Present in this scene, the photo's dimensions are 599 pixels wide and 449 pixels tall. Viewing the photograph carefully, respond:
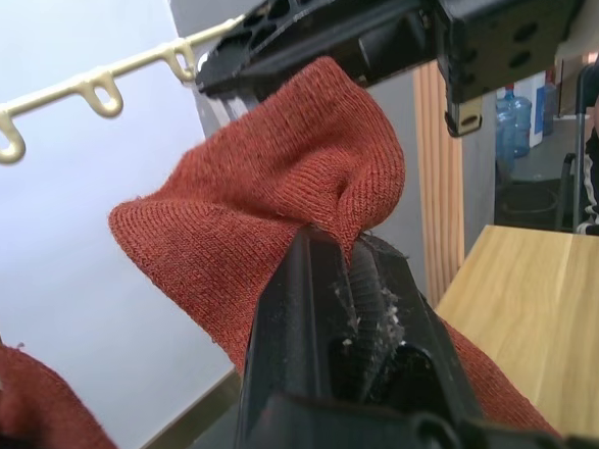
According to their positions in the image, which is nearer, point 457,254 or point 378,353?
point 378,353

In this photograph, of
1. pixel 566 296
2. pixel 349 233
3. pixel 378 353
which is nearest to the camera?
pixel 378 353

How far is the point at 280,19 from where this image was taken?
4.34 inches

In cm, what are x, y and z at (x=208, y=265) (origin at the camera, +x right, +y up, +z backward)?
(-2.2, -1.0, -9.7)

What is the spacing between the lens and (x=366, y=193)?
92mm

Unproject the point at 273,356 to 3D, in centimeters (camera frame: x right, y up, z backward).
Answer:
(-0.4, -2.0, -6.1)

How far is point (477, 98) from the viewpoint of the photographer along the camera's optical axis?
118mm

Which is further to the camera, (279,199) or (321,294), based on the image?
(279,199)

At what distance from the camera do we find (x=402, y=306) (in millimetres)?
68

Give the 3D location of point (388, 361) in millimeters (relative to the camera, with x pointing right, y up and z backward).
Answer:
(13, -21, -61)

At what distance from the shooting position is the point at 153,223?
100mm

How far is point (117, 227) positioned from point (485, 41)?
104 mm

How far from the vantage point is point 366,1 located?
0.331ft

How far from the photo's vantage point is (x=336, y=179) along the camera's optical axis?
94 mm

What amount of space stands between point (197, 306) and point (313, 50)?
0.07 meters

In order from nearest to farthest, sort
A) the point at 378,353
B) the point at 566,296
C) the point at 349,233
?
the point at 378,353 < the point at 349,233 < the point at 566,296

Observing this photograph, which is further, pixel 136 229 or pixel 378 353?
pixel 136 229

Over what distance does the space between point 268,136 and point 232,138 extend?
0.41 inches

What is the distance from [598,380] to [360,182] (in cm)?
32.6

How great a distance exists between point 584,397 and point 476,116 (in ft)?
0.92

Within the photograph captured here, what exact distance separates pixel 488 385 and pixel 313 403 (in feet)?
0.19

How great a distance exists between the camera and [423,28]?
0.10m

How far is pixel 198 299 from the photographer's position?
99 mm
